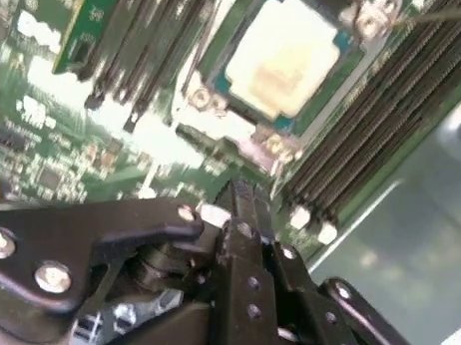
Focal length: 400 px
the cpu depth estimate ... 18.3 cm.
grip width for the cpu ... 4.3 cm.
